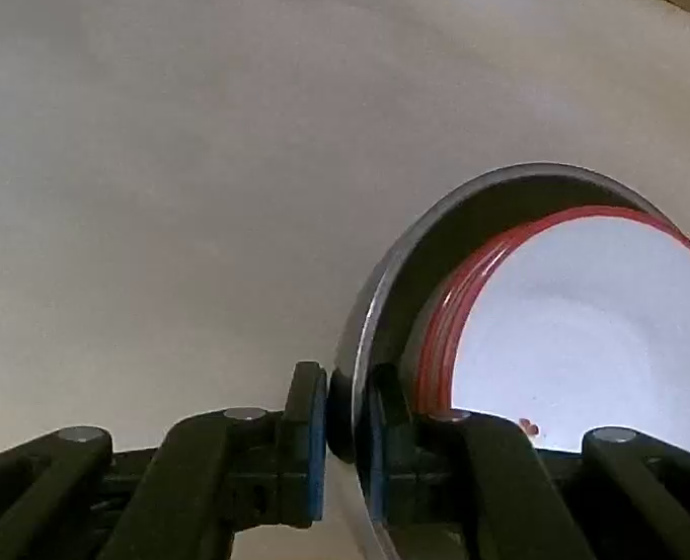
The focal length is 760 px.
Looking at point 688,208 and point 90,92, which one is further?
point 688,208

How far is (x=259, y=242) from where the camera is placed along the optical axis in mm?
241

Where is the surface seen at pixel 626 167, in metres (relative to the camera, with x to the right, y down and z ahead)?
(0.124, -0.048, 0.314)

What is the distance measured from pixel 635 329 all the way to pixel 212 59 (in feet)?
0.557

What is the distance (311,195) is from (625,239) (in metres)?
0.120

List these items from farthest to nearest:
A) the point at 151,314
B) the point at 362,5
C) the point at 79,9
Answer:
the point at 362,5 → the point at 79,9 → the point at 151,314

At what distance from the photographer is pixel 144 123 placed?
239mm

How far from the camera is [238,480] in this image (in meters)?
0.103

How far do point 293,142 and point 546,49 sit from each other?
0.421 feet

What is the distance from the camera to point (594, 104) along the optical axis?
1.031ft

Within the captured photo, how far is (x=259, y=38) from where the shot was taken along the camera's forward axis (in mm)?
266

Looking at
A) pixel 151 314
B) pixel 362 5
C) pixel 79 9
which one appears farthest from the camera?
pixel 362 5

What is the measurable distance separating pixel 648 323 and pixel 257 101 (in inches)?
6.05

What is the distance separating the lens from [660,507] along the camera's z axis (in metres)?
0.078

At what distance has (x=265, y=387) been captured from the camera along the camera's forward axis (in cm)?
22.6

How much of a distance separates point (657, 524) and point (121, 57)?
22.6 cm

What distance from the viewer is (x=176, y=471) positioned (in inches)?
3.54

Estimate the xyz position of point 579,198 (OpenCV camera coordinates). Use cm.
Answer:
(5.5, -1.8, 17.0)

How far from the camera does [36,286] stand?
0.686ft

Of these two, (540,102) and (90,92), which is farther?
(540,102)

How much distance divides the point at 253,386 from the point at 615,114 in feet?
0.664

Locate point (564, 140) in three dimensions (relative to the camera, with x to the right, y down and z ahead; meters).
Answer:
(0.093, -0.058, 0.306)
